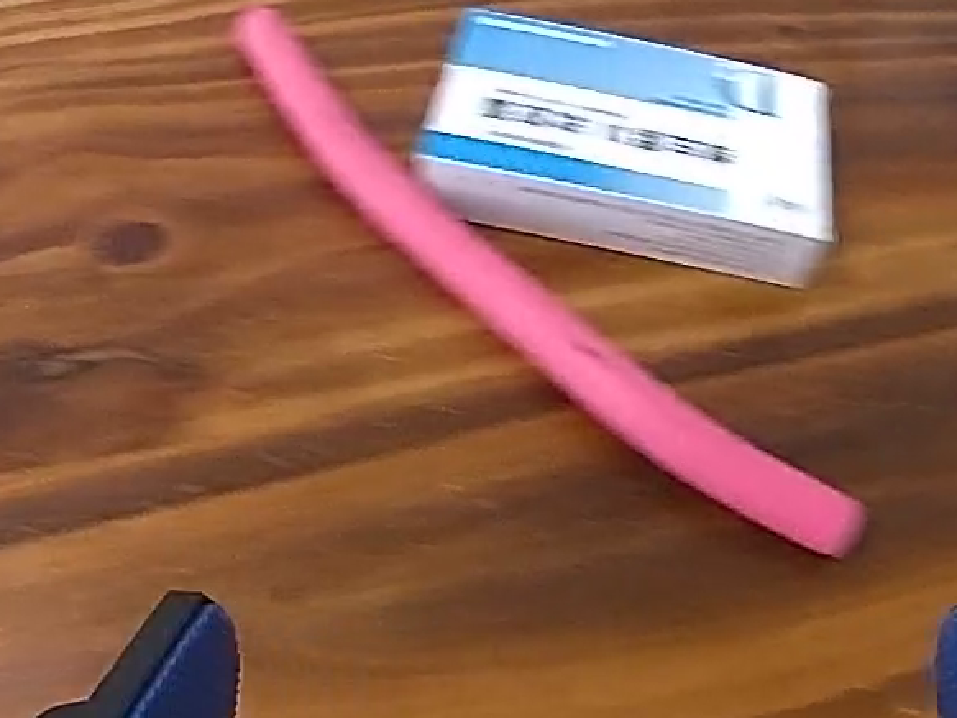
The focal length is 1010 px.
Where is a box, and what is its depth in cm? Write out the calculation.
Location: (555, 128)
Endpoints: (431, 105), (829, 185)
Apparent size = √((829 - 431)² + (185 - 105)²) = 406 px
Physical size ≈ 11.3 cm
Distance = focal length × physical size / apparent size = 1010 × 11.3 / 406 = 28.1 cm
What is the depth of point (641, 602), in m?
0.23
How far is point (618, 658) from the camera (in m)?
0.22
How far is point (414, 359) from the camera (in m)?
0.25
